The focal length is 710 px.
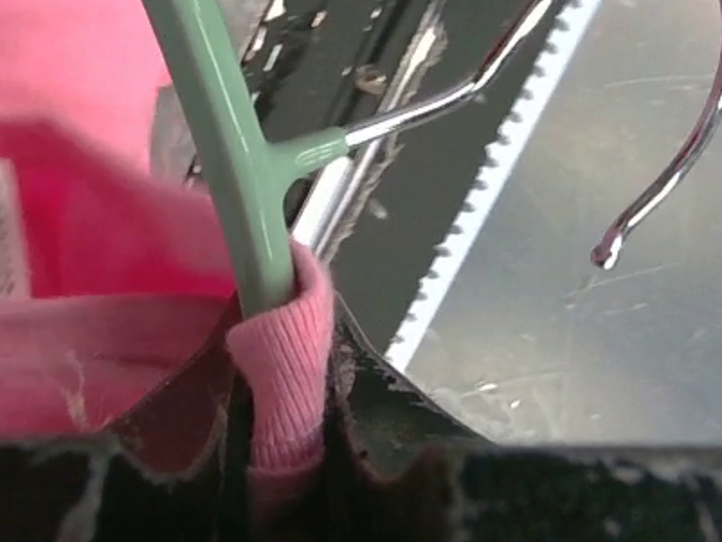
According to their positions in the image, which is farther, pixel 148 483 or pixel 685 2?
pixel 685 2

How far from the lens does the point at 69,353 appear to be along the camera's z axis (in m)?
0.16

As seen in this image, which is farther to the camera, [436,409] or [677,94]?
[677,94]

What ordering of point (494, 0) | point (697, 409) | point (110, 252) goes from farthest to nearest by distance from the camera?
point (697, 409)
point (494, 0)
point (110, 252)

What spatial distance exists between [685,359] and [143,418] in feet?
1.21

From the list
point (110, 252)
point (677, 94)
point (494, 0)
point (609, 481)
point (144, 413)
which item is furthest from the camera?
point (677, 94)

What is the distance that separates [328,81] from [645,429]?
10.23 inches

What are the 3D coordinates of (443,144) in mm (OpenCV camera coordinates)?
(34, -53, 297)

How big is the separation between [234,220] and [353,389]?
0.087 ft

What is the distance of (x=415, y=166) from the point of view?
295 millimetres

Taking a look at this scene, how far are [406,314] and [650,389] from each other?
156 millimetres

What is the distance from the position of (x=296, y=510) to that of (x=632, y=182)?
294 mm

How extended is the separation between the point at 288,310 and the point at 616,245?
281mm

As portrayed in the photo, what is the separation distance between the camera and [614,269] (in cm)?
35.3

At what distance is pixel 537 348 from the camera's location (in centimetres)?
35.1

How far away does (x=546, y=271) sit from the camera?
0.34m

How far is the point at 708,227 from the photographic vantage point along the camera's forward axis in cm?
36.7

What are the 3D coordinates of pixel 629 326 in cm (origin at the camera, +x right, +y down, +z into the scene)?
(13.4, 2.7, 36.9)

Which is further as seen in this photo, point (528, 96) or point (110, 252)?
point (528, 96)

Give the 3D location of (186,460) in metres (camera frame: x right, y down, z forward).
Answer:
(-0.016, 0.017, 0.065)

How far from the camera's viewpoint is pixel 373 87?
27.7cm

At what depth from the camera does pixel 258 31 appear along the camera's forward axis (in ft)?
0.83

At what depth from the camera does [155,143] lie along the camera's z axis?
25.1 centimetres
